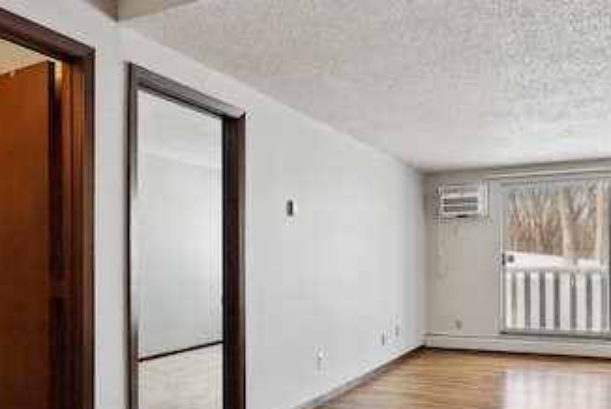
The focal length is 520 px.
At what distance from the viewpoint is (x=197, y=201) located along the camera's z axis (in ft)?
23.6

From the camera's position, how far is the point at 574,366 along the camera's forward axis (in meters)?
4.82

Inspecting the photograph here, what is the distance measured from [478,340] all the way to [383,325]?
5.05ft

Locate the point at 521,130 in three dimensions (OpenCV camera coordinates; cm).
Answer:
(181, -61, 418)

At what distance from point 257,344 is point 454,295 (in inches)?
139

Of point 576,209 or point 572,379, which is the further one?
point 576,209

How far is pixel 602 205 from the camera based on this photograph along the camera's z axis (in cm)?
553

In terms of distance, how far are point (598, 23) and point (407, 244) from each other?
3.73m

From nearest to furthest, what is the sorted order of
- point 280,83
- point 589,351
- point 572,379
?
1. point 280,83
2. point 572,379
3. point 589,351

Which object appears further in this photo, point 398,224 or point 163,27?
point 398,224

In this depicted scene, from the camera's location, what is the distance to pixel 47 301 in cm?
233

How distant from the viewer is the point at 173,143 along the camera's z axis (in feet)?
19.4

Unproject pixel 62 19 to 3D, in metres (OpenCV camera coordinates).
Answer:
(-0.96, -0.73, 2.35)

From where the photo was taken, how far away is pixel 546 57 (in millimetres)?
2685

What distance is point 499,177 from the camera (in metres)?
5.86

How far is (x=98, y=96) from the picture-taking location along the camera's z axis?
8.09 ft

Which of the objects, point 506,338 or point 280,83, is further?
point 506,338

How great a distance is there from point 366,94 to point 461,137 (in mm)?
1454

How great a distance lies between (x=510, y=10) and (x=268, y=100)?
1.79 m

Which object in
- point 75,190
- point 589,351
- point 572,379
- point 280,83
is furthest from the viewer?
point 589,351

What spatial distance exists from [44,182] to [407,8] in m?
1.72

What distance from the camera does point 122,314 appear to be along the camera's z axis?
96.6 inches

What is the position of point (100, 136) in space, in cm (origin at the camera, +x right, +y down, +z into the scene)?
(-88, -28, 245)
